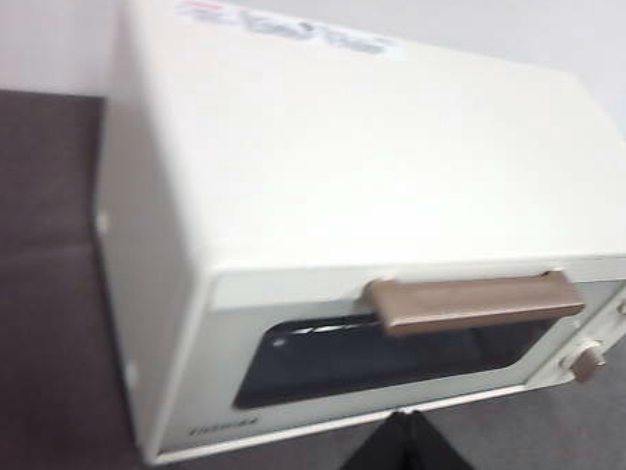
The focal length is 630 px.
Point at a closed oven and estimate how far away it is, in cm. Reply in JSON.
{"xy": [369, 180], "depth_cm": 32.4}
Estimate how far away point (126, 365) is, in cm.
39.2
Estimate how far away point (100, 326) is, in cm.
44.2
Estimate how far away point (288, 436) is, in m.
0.413
